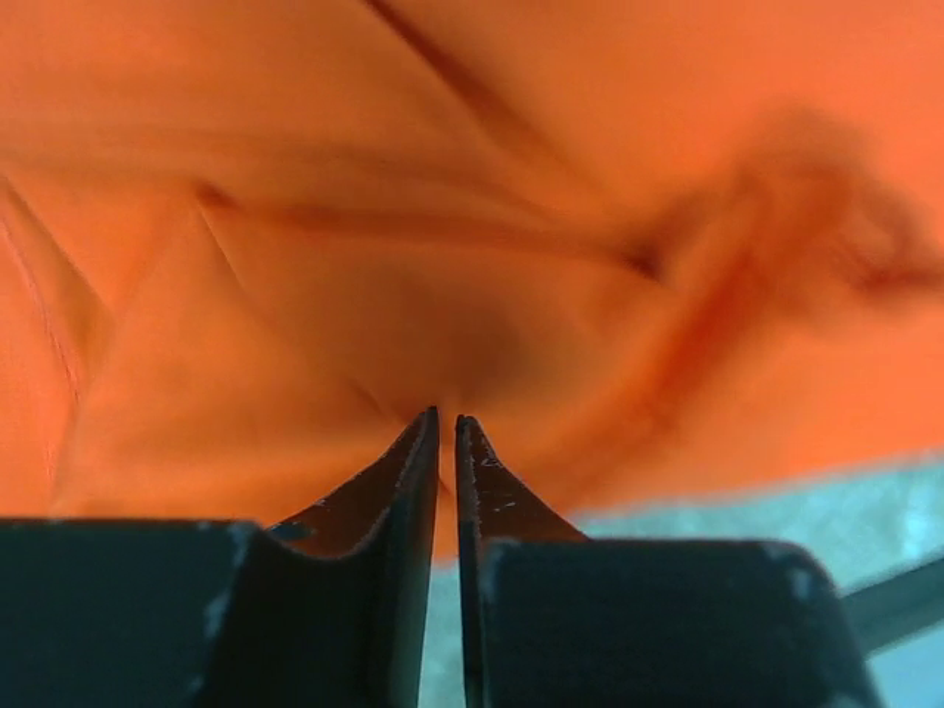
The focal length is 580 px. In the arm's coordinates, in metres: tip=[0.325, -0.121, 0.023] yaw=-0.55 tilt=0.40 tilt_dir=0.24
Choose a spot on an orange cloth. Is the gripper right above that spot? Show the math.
Orange cloth: at (624, 232)
Going straight down, the gripper lands at: (436, 398)
Gap right in the picture: about 0.052 m
Gap up in the picture: about 0.042 m
Picture right, in the arm's axes = (cos(yaw), sin(yaw)) = (cos(-0.55), sin(-0.55)) = (0.853, -0.523)
Picture up, in the arm's axes = (-sin(yaw), cos(yaw)) = (0.523, 0.853)
Move = gap right * picture right + gap up * picture up = 0.052 * (0.853, -0.523) + 0.042 * (0.523, 0.853) = (0.066, 0.009) m
Goal = tip + move = (0.325, -0.121) + (0.066, 0.009) = (0.391, -0.112) m
Length of the move = sqrt(0.066^2 + 0.009^2) = 0.067 m
Lined up (within 0.02 m)? 0.067 >= 0.02, so no
